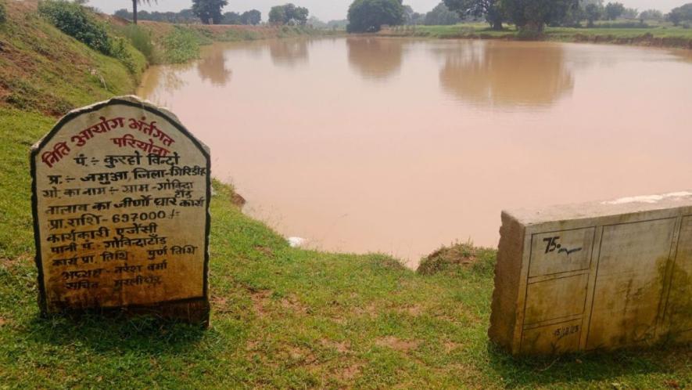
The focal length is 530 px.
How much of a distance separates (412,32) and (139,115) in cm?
6673

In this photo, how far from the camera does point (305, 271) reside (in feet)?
15.2

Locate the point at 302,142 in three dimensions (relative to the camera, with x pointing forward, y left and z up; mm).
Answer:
(11562, 950, 1145)

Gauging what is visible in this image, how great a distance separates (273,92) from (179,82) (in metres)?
3.94

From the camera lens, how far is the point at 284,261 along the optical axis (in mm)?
4820

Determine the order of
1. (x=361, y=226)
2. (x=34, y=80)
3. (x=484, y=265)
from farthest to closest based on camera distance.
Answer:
(x=34, y=80), (x=361, y=226), (x=484, y=265)

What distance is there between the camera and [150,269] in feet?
10.4

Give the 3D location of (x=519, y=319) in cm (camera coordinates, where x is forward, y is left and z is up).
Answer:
(310, -101, -73)

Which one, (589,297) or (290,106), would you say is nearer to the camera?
(589,297)

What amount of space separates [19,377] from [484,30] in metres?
60.1

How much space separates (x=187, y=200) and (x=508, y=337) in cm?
207

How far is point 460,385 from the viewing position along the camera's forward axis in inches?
116

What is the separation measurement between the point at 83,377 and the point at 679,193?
3.57 meters

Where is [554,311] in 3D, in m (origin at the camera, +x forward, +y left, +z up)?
(3.15, -1.23, -0.69)

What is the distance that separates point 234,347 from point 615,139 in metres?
11.0

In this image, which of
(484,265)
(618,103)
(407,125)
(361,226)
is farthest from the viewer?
(618,103)

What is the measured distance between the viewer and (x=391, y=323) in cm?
371

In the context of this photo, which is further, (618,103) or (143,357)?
(618,103)

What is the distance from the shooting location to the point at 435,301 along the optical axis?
412 cm

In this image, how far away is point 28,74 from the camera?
9.90 meters

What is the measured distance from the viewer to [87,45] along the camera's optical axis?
1627 cm

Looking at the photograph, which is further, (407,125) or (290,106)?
(290,106)

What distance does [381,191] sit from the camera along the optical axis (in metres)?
8.55
